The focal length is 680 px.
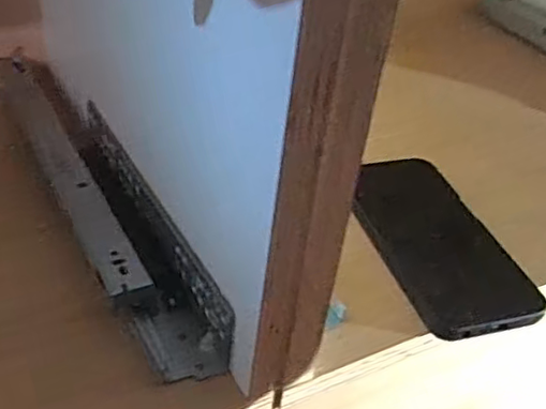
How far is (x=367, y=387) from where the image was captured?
18.70 inches

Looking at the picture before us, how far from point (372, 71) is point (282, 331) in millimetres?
140

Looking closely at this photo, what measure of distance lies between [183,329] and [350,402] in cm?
15.0

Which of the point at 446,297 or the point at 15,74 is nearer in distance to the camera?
the point at 446,297

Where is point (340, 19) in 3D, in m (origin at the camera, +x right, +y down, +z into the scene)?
(0.023, -0.064, 0.236)

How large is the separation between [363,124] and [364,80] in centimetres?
2.0

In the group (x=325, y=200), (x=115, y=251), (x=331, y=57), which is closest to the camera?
(x=331, y=57)

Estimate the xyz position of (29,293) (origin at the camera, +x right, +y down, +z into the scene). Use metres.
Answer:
(-0.137, 0.050, 0.376)

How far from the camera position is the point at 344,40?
0.242 metres

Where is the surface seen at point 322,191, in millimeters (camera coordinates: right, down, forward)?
(21, -6, 284)

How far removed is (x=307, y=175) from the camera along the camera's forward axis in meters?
0.275

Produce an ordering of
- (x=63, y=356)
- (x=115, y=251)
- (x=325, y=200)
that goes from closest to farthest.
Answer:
(x=325, y=200), (x=63, y=356), (x=115, y=251)

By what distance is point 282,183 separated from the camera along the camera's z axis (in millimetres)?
270

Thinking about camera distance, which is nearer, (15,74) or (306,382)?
(306,382)

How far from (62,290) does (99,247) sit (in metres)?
0.034

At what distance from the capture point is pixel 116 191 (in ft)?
1.490

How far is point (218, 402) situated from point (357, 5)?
221mm

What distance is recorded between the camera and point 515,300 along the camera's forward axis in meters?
0.404

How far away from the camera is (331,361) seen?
0.377 meters

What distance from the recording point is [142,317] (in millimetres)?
373

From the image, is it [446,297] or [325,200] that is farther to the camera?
[446,297]

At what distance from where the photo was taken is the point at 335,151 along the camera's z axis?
27.3 centimetres

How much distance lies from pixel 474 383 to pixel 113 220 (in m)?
0.350
